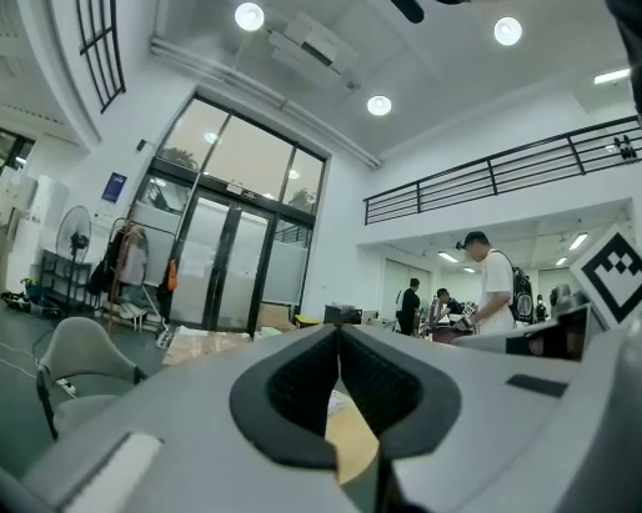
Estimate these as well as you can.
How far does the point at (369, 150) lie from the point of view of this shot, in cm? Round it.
444
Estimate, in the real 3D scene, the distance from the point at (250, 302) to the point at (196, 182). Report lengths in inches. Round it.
89
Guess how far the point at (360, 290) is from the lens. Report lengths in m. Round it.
4.34
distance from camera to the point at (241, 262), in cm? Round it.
319
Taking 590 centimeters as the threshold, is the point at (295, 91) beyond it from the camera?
No
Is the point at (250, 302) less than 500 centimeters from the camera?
Yes
